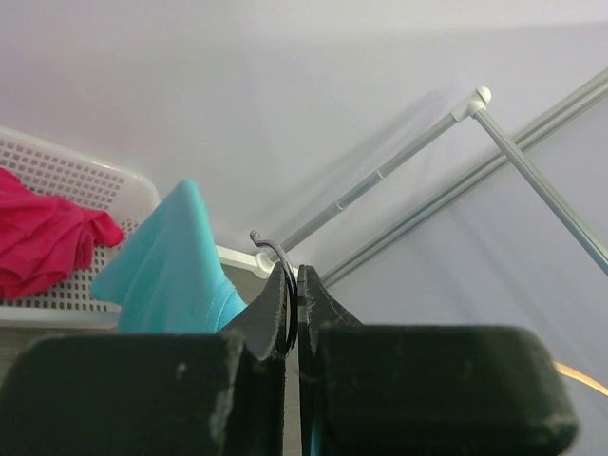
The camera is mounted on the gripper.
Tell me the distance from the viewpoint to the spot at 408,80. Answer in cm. About 61.1 centimetres.
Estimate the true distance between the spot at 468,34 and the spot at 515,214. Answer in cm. About 37.3 centimetres.
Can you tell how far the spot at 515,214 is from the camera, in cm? About 75.9 centimetres.
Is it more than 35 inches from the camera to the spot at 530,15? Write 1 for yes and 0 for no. 0
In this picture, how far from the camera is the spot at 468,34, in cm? About 57.4 centimetres.
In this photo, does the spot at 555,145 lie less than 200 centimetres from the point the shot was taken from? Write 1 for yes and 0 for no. 1
